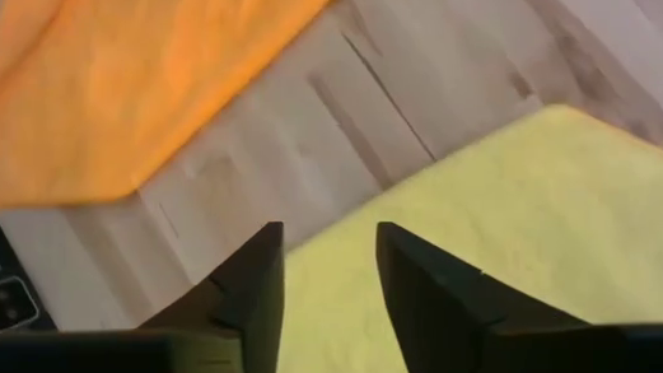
Input: Would cropping away the right half of the photo leave the part of the yellow towel seen at column 561, row 204 in it?
Output: No.
Input: Which side of the image, right or left, is farther from the orange towel seen at column 140, row 28?
Output: Right.
